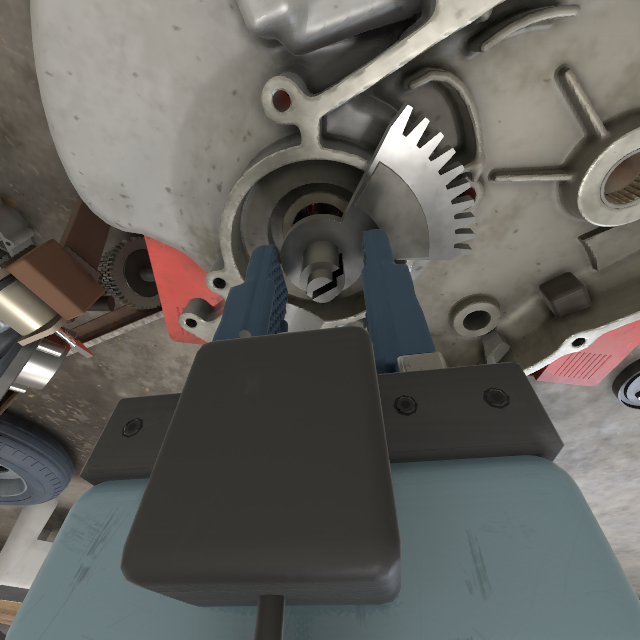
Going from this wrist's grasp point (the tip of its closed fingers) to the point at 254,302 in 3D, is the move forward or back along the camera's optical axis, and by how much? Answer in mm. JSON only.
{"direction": "back", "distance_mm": 37}

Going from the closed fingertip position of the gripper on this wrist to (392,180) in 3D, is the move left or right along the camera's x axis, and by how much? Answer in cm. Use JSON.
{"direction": "right", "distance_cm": 2.9}

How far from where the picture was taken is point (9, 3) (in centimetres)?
31.9

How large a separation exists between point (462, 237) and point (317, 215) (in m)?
0.07

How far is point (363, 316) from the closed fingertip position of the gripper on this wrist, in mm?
52

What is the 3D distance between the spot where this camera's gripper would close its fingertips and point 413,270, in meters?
0.08

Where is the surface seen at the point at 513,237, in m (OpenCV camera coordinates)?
(0.116, -0.049, 0.197)

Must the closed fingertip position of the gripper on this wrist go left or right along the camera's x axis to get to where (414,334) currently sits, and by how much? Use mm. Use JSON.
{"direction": "right", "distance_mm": 26}

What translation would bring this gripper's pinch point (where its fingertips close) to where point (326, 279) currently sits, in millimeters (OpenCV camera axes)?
(2, 10, -17)

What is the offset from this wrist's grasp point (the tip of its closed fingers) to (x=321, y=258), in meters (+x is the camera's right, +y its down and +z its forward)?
(0.000, 0.000, -0.012)

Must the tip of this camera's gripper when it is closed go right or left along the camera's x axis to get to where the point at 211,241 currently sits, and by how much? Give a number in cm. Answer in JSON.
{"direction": "left", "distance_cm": 6.8}

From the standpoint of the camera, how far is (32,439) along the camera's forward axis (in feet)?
2.53

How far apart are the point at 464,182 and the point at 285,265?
88 mm

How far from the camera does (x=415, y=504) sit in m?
0.05

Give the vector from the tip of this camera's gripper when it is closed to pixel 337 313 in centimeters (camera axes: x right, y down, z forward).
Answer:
(1.0, 2.3, 4.6)

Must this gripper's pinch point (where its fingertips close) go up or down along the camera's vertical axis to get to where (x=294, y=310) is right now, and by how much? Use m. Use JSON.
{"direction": "down", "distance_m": 0.021}

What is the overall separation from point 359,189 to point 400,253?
1.43 inches

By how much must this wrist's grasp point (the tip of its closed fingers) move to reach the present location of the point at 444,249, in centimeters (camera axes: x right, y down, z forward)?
(5.9, -0.7, 0.3)

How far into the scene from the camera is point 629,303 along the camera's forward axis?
0.19 m

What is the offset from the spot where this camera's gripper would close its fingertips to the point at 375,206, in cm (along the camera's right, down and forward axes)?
(2.3, -2.3, -1.2)
